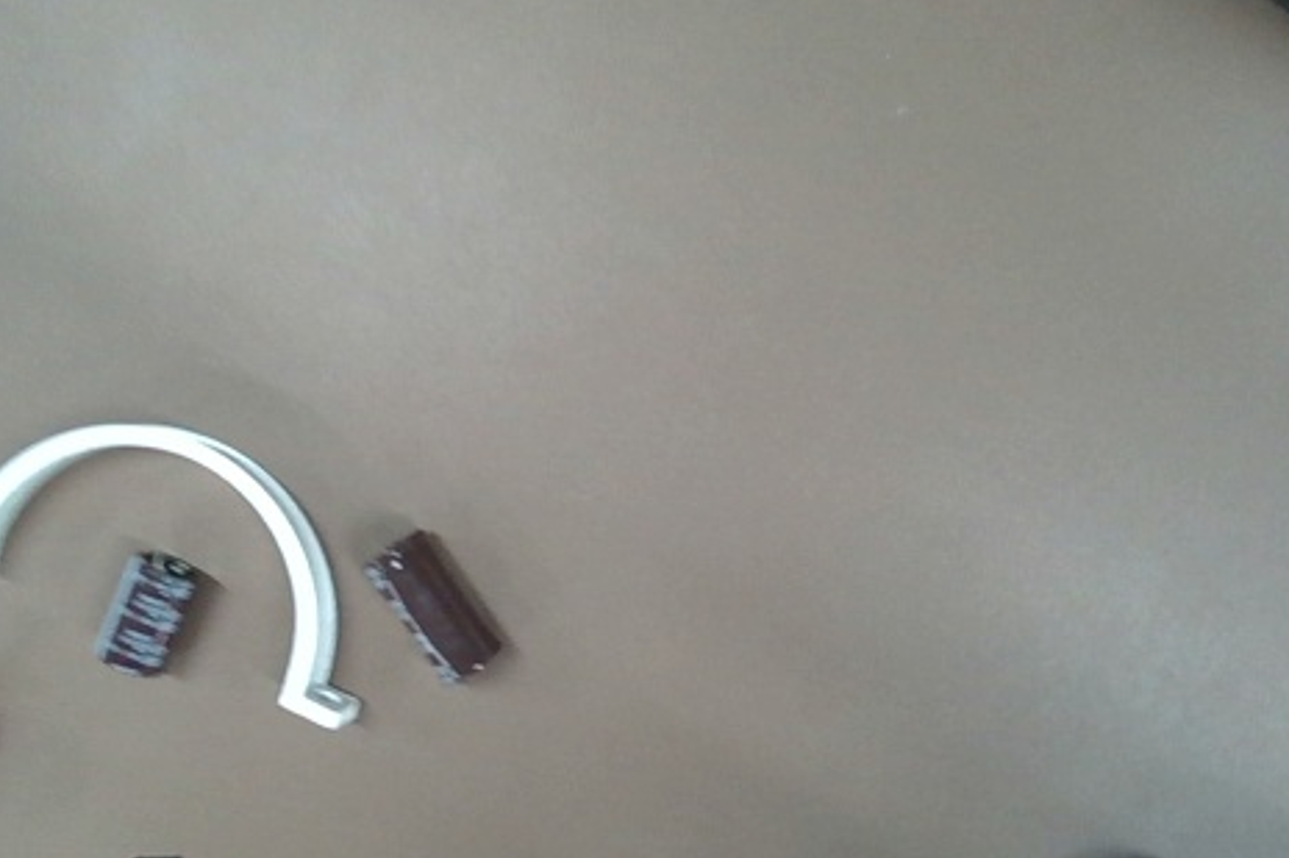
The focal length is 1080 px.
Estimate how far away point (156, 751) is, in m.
0.482
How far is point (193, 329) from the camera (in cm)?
46.1
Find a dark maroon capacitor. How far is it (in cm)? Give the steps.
Location: (154, 598)
Endpoints: (122, 671), (171, 556)
Size in the image = sqrt((171 - 122)^2 + (671 - 556)^2) = 125 px
Physical size ≈ 5.2 cm
Distance from the camera = focal length * physical size / size in the image = 1080 * 5.2 / 125 = 44.9 cm
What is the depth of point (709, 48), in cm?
43.5
